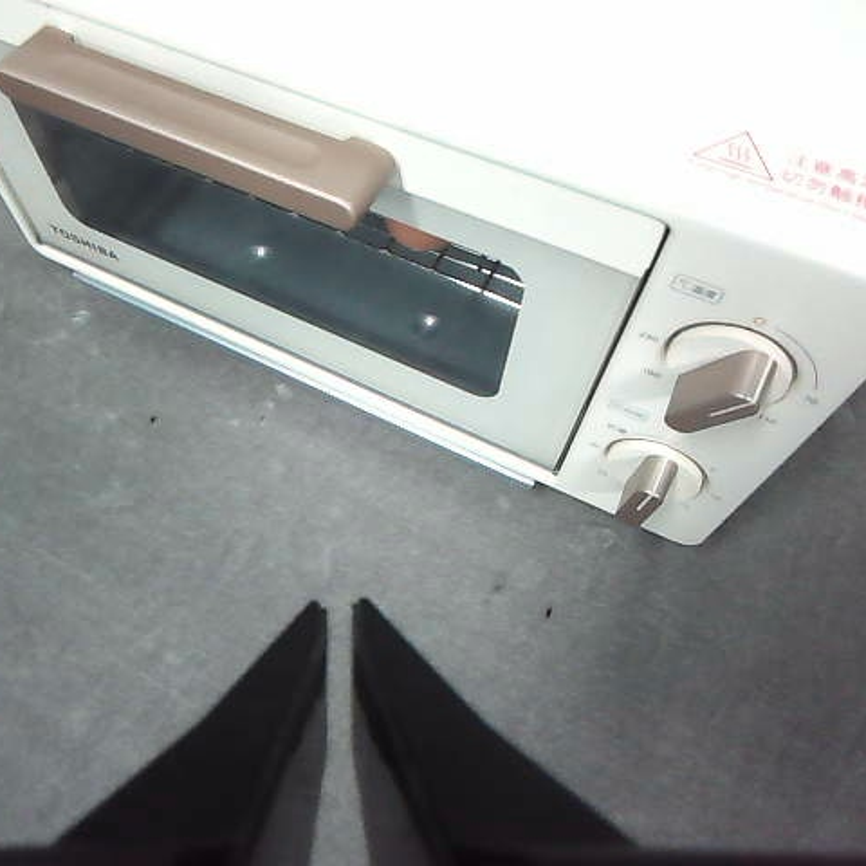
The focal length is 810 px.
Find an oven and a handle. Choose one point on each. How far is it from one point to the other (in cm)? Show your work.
Oven: at (504, 109), depth ~ 23.0 cm
Handle: at (195, 130), depth ~ 25.3 cm
Difference across the image ~ 9.1 cm
Depth difference = 25.3 - 23.0 = 2.3 cm
Distance = sqrt(difference across the image**2 + depth difference**2) = sqrt(9.1**2 + 2.3**2) = 9.4 cm
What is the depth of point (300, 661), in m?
0.10
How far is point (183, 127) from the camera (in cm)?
25.4
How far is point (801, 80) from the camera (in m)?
0.23
